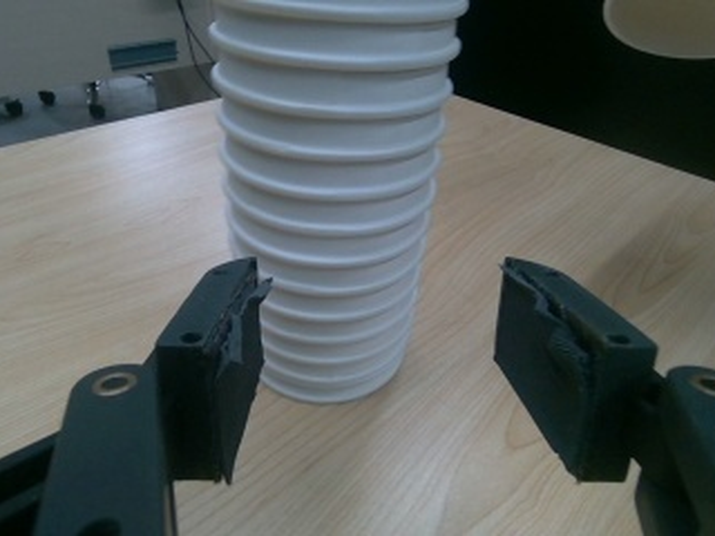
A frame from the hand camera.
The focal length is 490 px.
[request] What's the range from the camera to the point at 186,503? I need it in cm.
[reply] 18.7 cm.
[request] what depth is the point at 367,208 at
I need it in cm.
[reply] 17.2 cm.
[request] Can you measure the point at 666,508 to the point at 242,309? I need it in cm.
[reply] 6.9 cm.
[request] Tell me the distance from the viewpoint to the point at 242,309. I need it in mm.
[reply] 87 mm.
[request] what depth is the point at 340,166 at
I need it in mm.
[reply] 160 mm.
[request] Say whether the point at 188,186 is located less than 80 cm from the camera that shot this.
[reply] Yes.
